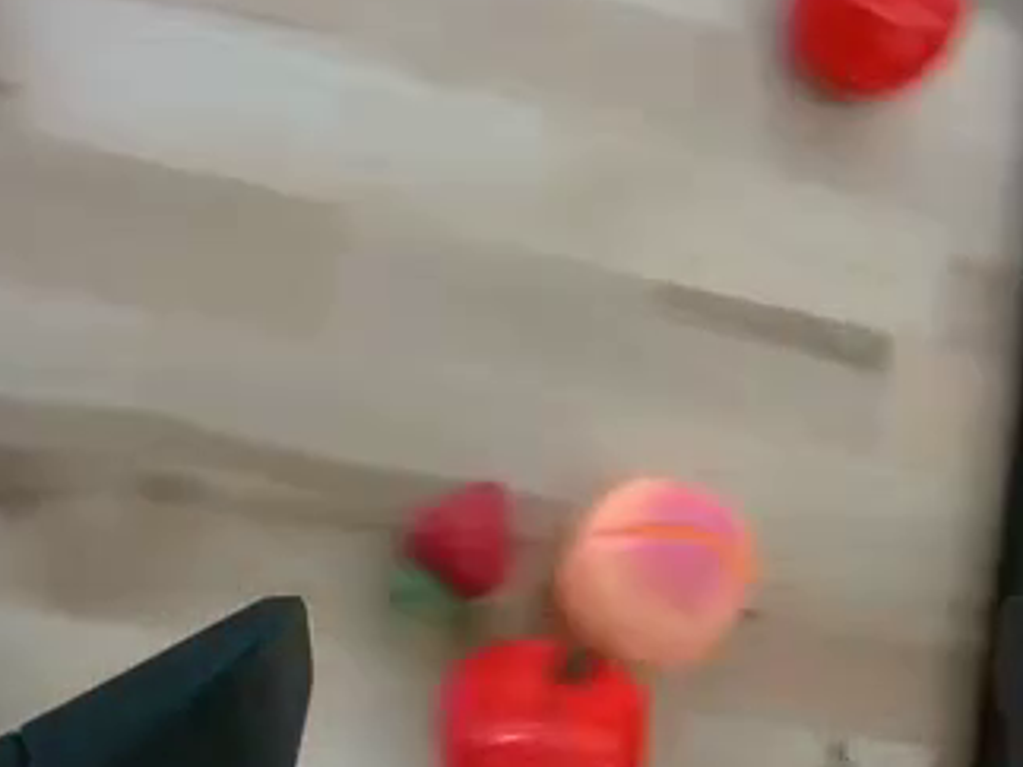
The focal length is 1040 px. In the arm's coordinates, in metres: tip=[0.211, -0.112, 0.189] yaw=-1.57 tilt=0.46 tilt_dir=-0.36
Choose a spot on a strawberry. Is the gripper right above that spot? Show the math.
Strawberry: pixel (460, 543)
Spot straight below the gripper: (510, 576)
Offset right in the image ≈ -0.014 m
Offset up in the image ≈ 0.009 m
Image right, in the arm's axes = (cos(yaw), sin(yaw)) = (cos(-1.57), sin(-1.57)) = (0.001, -1.000)
Image up, in the arm's axes = (-sin(yaw), cos(yaw)) = (1.000, 0.001)
Move = offset right * image right + offset up * image up = -0.014 * (0.001, -1.000) + 0.009 * (1.000, 0.001) = (0.009, 0.014) m
Target = tip + move = (0.211, -0.112) + (0.009, 0.014) = (0.220, -0.098) m
Length of the move = sqrt(0.009^2 + 0.014^2) = 0.017 m
Lined up (within 0.02 m)? 0.017 < 0.02, so yes
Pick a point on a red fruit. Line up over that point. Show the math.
Red fruit: pixel (546, 752)
Spot straight below the gripper: (510, 576)
Offset right in the image ≈ 0.007 m
Offset up in the image ≈ -0.044 m
Image right, in the arm's axes = (cos(yaw), sin(yaw)) = (cos(-1.57), sin(-1.57)) = (0.001, -1.000)
Image up, in the arm's axes = (-sin(yaw), cos(yaw)) = (1.000, 0.001)
Move = offset right * image right + offset up * image up = 0.007 * (0.001, -1.000) + (-0.044) * (1.000, 0.001) = (-0.044, -0.007) m
Target = tip + move = (0.211, -0.112) + (-0.044, -0.007) = (0.167, -0.119) m
Length of the move = sqrt((-0.044)^2 + (-0.007)^2) = 0.045 m
Lined up before the move (within 0.02 m)? 0.045 >= 0.02, so no
